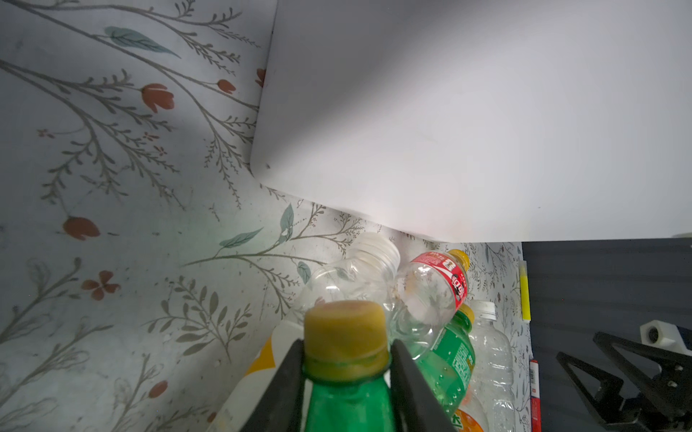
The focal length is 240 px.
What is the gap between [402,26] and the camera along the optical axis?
2.91 inches

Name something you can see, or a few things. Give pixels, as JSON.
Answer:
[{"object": "green bottle", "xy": [348, 404]}]

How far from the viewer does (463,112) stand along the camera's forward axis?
0.256 feet

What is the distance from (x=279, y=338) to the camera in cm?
13.5

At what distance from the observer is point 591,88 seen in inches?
2.50

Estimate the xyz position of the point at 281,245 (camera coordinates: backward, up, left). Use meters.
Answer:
(-0.178, -0.020, 0.048)

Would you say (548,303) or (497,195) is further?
(548,303)

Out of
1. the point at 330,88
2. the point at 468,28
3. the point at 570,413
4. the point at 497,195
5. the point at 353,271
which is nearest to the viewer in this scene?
the point at 468,28

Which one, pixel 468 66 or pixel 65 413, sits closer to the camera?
pixel 468 66

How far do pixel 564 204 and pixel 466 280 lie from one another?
12.3 centimetres

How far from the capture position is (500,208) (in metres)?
0.16

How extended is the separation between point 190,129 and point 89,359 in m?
0.12

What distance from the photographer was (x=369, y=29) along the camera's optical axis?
3.42 inches

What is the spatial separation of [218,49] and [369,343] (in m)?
0.19

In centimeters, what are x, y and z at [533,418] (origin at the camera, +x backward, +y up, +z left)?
(-51.0, -39.7, -39.3)

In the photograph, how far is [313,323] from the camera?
0.267ft

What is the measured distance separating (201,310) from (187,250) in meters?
0.03

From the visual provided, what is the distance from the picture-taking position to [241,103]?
17.0cm
